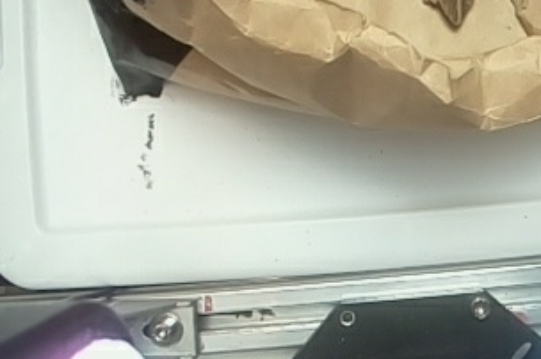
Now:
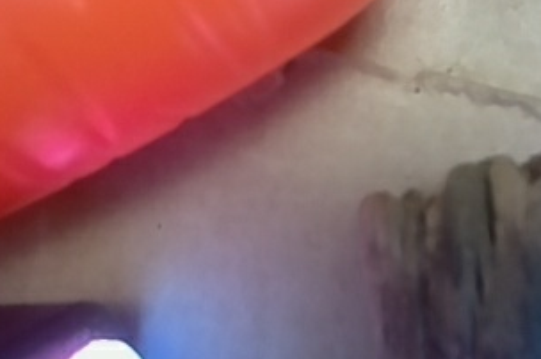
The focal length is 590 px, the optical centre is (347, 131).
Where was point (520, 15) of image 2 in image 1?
out of view
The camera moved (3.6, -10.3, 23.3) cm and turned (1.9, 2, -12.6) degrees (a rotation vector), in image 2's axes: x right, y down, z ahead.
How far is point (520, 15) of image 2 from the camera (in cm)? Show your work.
Same point in image 1: out of view, so can't triangulate
Depth ≈ 6.9 cm
